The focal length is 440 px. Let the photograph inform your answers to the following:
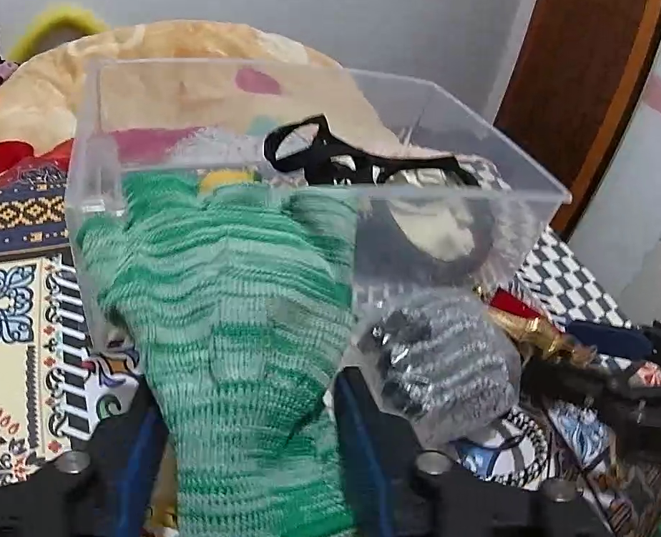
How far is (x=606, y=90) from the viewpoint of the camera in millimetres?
1607

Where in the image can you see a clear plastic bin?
[469, 143]

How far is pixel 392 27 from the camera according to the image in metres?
1.706

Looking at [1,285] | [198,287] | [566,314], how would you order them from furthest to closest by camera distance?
[566,314] → [1,285] → [198,287]

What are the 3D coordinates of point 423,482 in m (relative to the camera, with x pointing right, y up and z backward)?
(0.019, -0.039, -0.073)

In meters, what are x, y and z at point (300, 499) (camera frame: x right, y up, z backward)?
(-0.005, -0.051, -0.087)

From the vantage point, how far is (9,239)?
0.196 meters

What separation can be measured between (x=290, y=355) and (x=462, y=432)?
3.55 inches

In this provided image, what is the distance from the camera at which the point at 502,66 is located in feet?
6.970

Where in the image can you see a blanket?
[183, 50]

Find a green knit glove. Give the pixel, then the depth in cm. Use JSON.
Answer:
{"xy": [233, 336], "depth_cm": 9.6}

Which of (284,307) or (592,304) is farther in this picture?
(592,304)

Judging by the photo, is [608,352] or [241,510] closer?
[241,510]

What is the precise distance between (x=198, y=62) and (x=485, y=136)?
197 mm

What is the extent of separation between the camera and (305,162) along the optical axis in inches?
9.17

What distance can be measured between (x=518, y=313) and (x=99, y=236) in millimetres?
238

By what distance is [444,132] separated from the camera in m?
0.322

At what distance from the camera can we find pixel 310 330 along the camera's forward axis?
107 millimetres

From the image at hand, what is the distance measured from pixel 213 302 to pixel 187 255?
0.015 m

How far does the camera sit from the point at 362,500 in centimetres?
8.1
